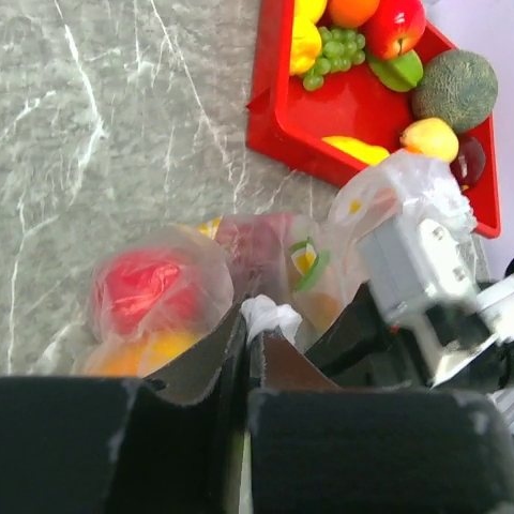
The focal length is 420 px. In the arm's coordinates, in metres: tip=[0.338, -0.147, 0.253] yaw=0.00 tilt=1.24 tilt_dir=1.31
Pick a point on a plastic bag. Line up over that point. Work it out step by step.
Plastic bag: pixel (162, 293)
Going straight down, the gripper lands at: (102, 339)
Gap right in the picture: about 0.028 m
Gap up in the picture: about 0.032 m
Picture right, in the arm's axes = (cos(yaw), sin(yaw)) = (cos(0.00), sin(0.00)) = (1.000, 0.000)
Picture up, in the arm's axes = (-sin(yaw), cos(yaw)) = (0.000, 1.000)
Move = gap right * picture right + gap up * picture up = 0.028 * (1.000, 0.000) + 0.032 * (0.000, 1.000) = (0.028, 0.032) m
Target = tip + move = (0.338, -0.147) + (0.028, 0.032) = (0.366, -0.115) m
Distance to move = sqrt(0.028^2 + 0.032^2) = 0.043 m
Lined up already (within 0.02 m)? 0.043 >= 0.02, so no
